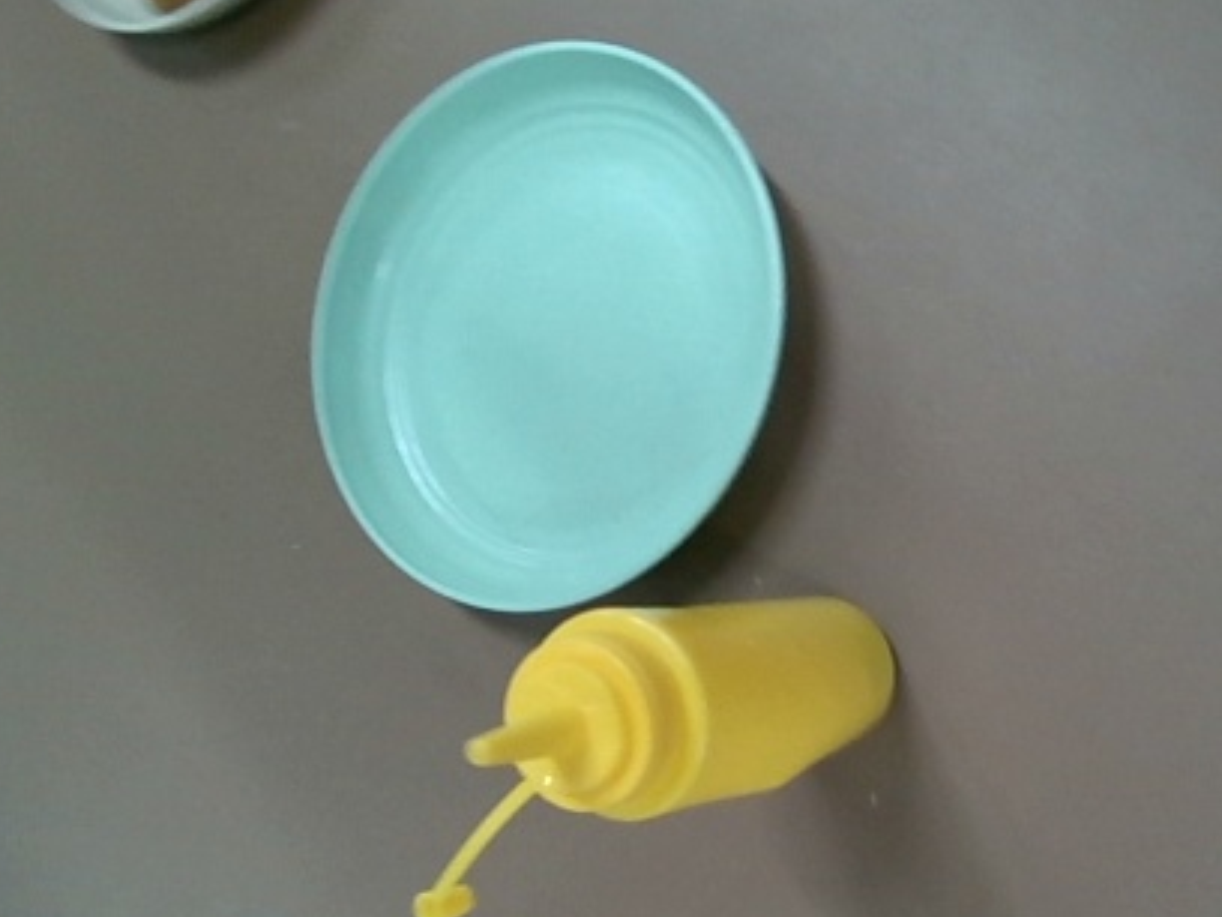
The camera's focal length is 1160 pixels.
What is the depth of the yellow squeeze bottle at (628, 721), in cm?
25.4
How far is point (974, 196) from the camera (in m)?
0.361
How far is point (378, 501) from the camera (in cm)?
43.8
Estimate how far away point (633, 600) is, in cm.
41.3
